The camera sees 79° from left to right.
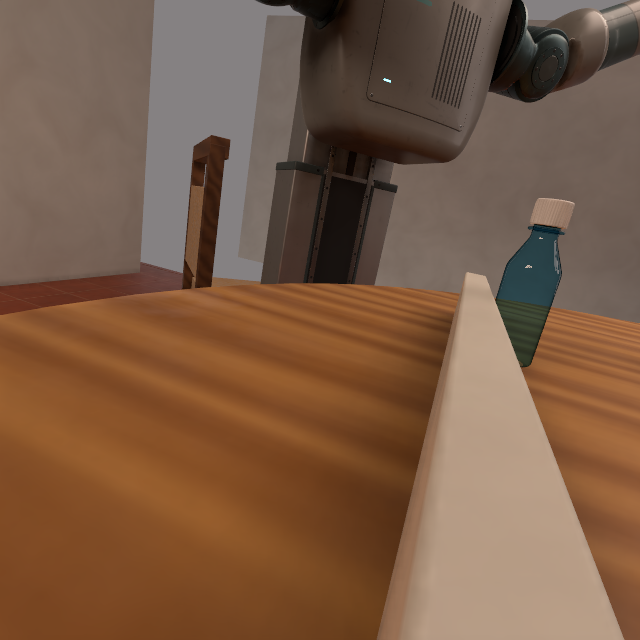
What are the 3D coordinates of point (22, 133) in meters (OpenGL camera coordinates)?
(-1.908, 1.196, -2.486)

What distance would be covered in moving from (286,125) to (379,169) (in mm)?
4886

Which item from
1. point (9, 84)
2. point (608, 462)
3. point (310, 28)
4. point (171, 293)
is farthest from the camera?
point (9, 84)

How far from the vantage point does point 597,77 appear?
12.713ft

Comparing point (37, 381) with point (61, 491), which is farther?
point (37, 381)

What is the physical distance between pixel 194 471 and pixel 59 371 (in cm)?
8.0

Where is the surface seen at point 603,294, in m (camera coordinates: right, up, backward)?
(3.073, 0.276, -4.202)

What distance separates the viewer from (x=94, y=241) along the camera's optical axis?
316.0cm

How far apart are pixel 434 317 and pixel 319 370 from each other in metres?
0.21

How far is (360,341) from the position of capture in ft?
0.84

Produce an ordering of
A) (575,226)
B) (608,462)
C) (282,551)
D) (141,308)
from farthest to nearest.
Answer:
(575,226) > (141,308) > (608,462) > (282,551)

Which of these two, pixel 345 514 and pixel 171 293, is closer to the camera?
pixel 345 514

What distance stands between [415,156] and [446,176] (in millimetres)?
4337

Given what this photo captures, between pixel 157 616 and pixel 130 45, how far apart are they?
3.94 metres

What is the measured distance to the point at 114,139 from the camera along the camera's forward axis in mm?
3090

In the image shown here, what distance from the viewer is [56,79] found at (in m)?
2.59

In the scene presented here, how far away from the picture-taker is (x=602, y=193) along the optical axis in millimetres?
4038

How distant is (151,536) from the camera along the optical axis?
0.09 metres

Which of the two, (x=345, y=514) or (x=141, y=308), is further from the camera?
(x=141, y=308)

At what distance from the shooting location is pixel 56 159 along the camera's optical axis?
8.925ft

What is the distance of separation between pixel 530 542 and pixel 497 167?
197.75 inches

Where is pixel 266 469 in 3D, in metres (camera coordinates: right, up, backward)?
(-0.016, -0.045, -0.118)

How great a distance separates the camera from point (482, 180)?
4411mm
